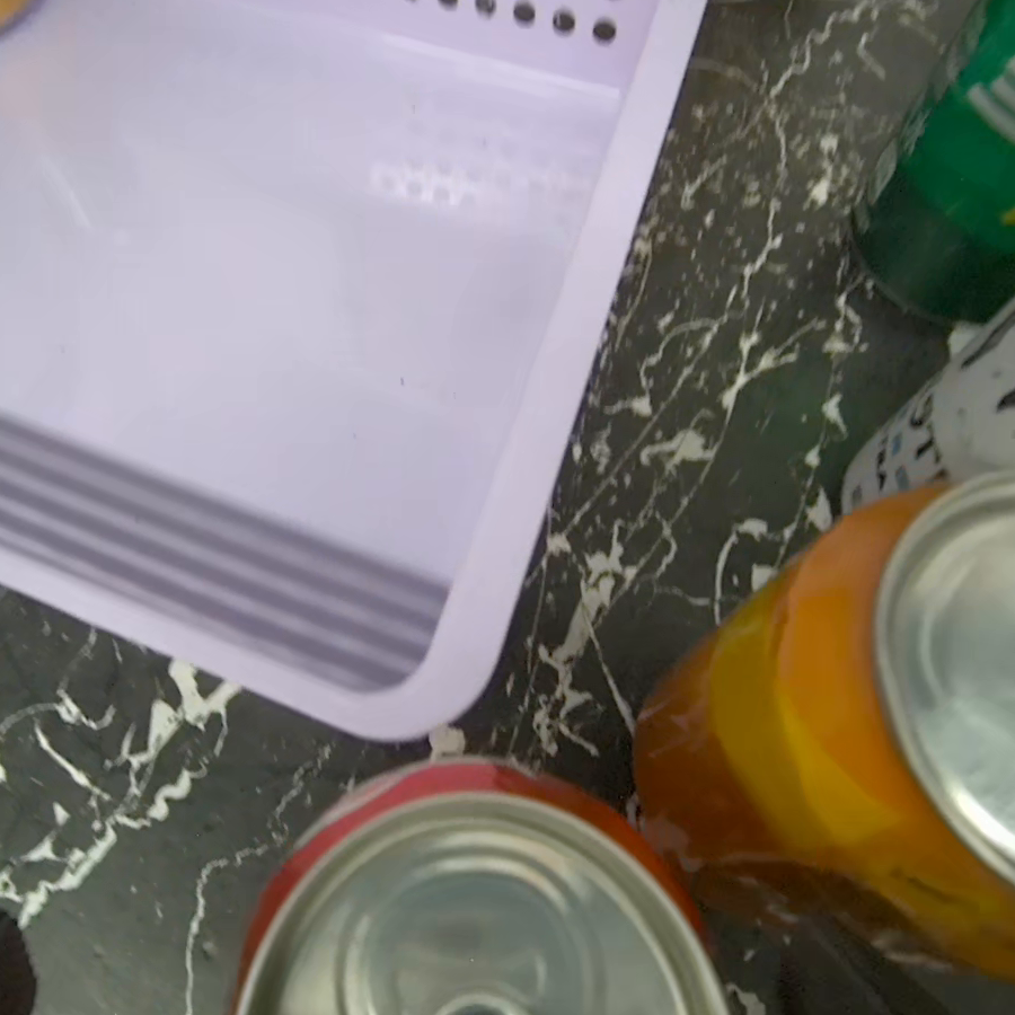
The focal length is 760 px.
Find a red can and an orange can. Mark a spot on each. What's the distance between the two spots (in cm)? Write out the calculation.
Red can: pixel (482, 1004), depth: about 8.4 cm
Orange can: pixel (997, 743), depth: about 9.1 cm
Offset across the image: about 6.8 cm
Depth offset = 9.1 - 8.4 = 0.7 cm
Total distance = sqrt(offset across the image^2 + depth offset^2) = sqrt(6.8^2 + 0.7^2) = 6.8 cm
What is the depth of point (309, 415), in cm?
24.5
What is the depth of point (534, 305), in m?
0.26
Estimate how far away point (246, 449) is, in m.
0.24
